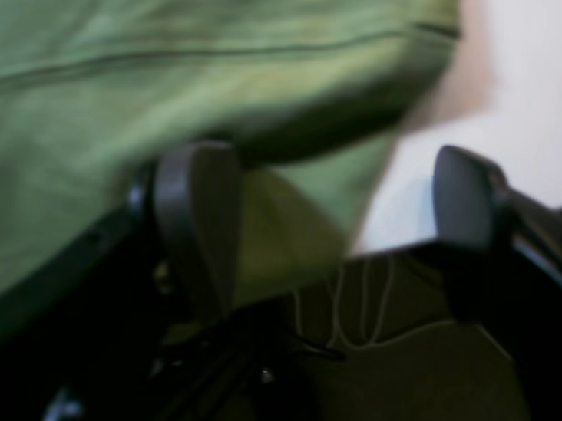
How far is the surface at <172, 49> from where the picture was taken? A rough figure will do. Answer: about 13 centimetres
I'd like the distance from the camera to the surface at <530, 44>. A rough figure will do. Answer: about 11 centimetres
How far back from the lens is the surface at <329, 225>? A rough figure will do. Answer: about 13 centimetres
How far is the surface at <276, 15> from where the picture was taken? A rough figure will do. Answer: about 13 centimetres
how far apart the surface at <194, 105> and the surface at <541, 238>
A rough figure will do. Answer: about 10 centimetres
